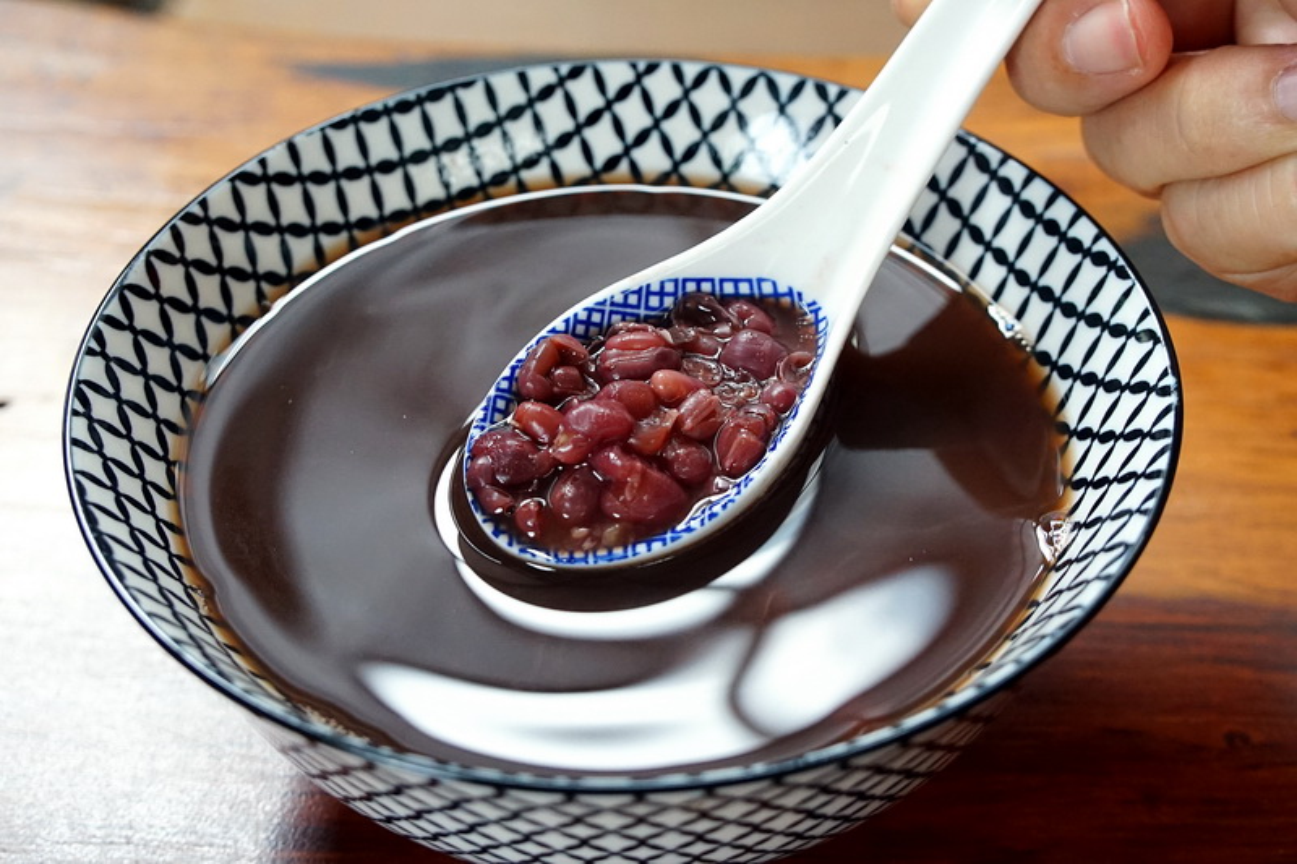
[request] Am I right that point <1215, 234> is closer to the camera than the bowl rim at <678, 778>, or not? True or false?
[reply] false
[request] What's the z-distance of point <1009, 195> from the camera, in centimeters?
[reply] 31.2 centimeters
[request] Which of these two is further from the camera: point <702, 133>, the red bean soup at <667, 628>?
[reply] point <702, 133>
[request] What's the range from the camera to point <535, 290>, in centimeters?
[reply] 31.9 centimeters
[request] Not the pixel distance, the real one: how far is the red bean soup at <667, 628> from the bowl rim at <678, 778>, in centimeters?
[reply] 5.0 centimeters
